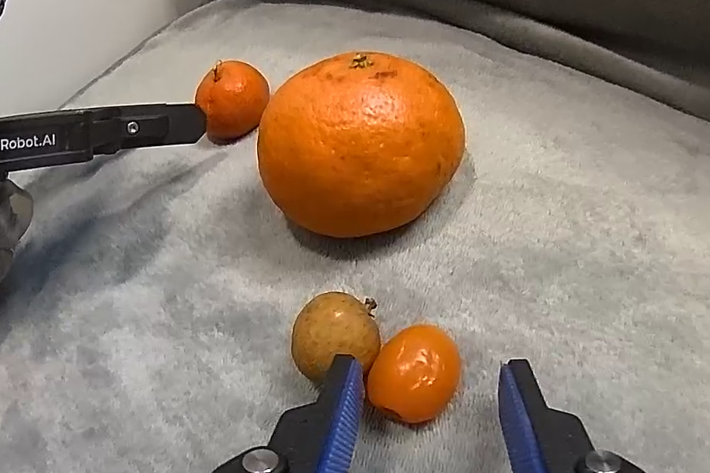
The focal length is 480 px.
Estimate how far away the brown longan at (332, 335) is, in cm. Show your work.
Actual size: about 2.6 cm
Endpoints: (290, 343), (378, 327)
Apparent size = sqrt((378 - 290)^2 + (343 - 327)^2) = 89 px
Depth = focal length * actual size / apparent size = 480 * 2.6 / 89 = 14.0 cm
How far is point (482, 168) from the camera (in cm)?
18.7
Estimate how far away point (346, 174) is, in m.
0.142
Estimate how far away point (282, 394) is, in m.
0.141
